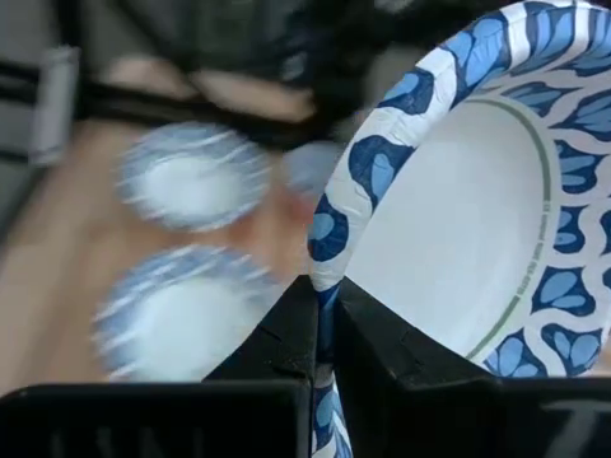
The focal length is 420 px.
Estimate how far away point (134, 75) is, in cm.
71.3
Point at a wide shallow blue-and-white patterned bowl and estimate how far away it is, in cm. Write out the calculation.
Location: (195, 169)
Opposite edges: (120, 167), (268, 185)
Apparent span = √((268 − 120)² + (185 − 167)²) = 149 px
True span ≈ 20.4 cm
Depth = focal length × true span ÷ apparent span = 420 × 20.4 ÷ 149 = 57.5 cm
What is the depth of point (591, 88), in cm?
13.6
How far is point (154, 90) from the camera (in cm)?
69.5
